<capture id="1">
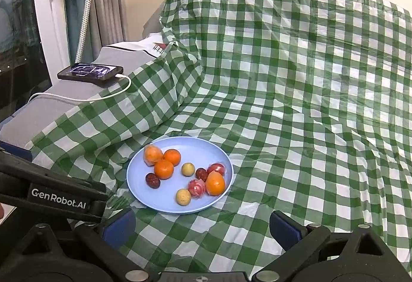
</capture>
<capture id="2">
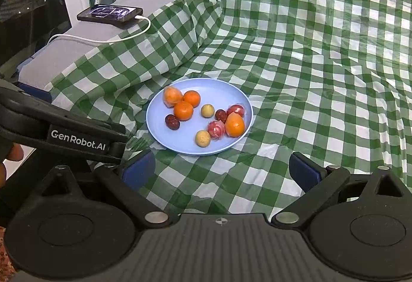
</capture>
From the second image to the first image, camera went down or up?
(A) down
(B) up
B
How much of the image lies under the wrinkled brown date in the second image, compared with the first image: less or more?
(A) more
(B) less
A
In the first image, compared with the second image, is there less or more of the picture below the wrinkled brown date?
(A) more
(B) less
B
